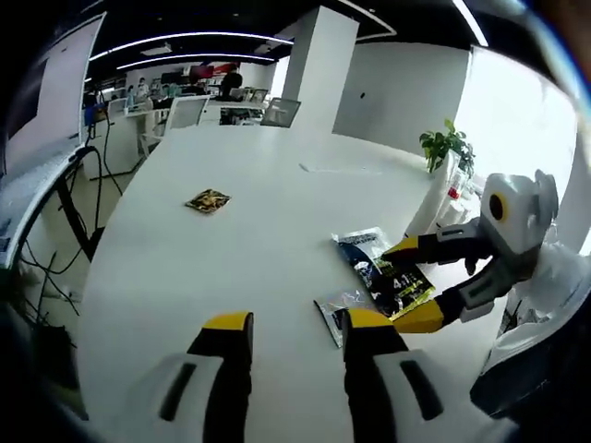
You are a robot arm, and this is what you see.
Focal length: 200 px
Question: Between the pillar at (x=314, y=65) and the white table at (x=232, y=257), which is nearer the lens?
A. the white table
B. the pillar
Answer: A. the white table

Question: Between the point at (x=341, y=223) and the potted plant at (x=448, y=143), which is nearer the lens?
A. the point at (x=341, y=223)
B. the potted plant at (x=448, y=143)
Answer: A. the point at (x=341, y=223)

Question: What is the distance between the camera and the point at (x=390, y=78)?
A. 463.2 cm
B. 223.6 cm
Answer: B. 223.6 cm

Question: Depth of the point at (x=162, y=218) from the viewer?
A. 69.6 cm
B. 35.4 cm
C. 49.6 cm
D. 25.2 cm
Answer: D. 25.2 cm

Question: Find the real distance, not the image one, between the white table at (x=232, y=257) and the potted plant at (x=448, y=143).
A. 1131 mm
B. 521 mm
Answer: A. 1131 mm

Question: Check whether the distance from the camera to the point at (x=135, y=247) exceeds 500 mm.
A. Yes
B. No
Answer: B. No

